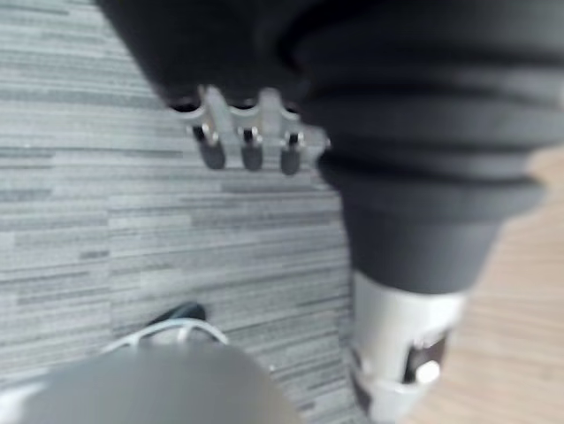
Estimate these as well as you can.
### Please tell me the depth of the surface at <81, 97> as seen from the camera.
582 mm

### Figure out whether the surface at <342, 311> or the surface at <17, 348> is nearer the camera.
The surface at <17, 348>

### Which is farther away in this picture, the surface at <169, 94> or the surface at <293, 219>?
The surface at <293, 219>

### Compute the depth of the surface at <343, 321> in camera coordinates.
662 mm

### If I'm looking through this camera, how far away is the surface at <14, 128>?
525 mm

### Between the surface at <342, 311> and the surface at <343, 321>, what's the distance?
26 mm

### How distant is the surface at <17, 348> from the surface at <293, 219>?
572 mm

